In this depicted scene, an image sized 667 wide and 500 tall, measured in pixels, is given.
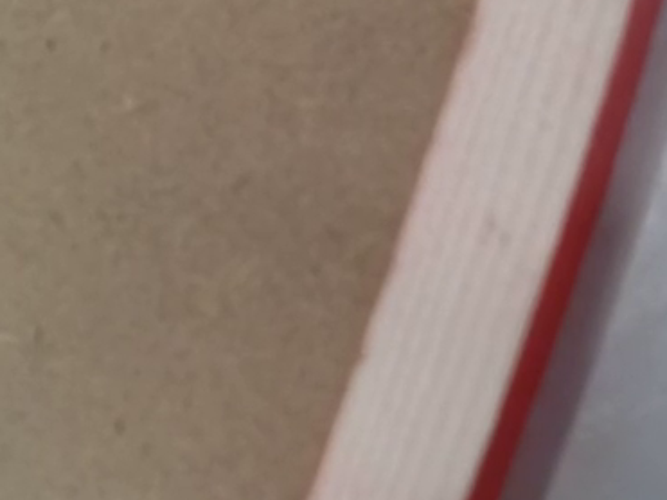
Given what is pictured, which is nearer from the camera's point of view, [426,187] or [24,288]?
[426,187]

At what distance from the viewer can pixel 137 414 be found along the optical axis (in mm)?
122

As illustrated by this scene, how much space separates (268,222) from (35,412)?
1.79 inches

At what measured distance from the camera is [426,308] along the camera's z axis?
0.099m

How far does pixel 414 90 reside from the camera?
11.2 cm

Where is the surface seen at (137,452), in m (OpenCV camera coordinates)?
(-0.026, 0.027, 0.121)

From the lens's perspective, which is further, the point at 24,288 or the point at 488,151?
the point at 24,288

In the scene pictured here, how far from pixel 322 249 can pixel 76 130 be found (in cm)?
4.3

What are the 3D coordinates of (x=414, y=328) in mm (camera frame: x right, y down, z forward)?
(9, 9, 100)

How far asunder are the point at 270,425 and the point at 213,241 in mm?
25

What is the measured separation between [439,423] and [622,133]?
0.127 ft

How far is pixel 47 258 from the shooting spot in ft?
0.428

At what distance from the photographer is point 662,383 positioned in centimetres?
9.9

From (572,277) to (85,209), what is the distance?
6.8 cm

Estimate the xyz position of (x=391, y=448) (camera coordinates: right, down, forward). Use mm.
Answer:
(6, 22, 99)

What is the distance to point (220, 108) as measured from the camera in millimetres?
122

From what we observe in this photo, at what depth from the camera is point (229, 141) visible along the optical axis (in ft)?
0.397

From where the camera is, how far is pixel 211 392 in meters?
0.118

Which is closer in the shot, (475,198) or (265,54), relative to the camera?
(475,198)

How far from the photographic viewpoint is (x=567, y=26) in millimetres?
98
